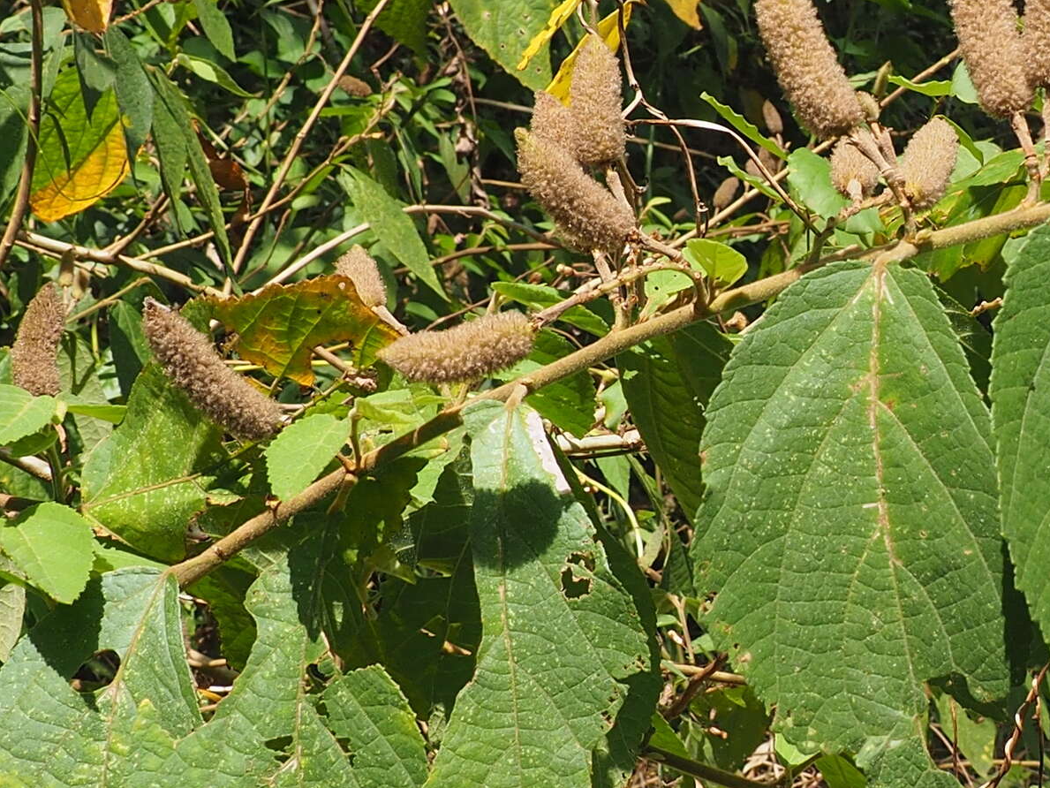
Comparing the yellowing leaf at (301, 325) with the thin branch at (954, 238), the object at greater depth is the yellowing leaf.
